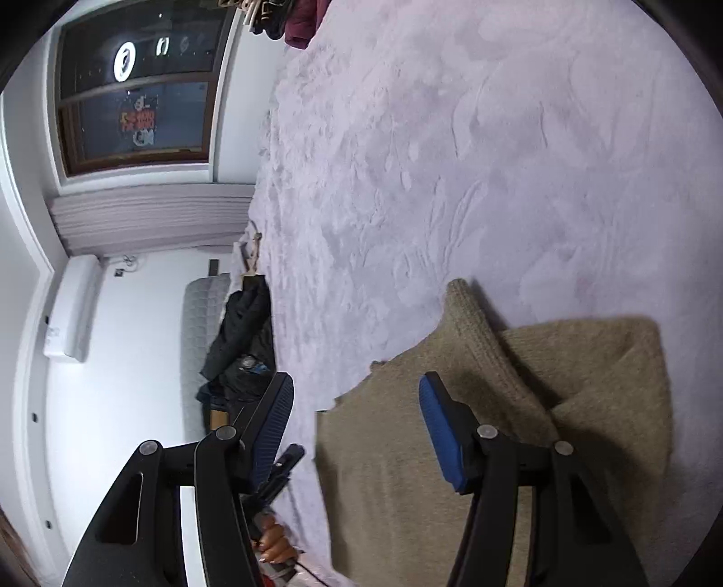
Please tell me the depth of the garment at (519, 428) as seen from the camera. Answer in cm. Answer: Estimated at 9.3 centimeters.
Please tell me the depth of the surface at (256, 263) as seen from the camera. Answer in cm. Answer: Estimated at 117.5 centimeters.
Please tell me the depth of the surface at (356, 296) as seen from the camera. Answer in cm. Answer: Estimated at 25.0 centimeters.
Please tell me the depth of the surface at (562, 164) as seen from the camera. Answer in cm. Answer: Estimated at 7.3 centimeters.
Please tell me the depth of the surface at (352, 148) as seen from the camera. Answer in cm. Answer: Estimated at 22.5 centimeters.
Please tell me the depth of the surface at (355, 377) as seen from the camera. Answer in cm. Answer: Estimated at 27.2 centimeters.
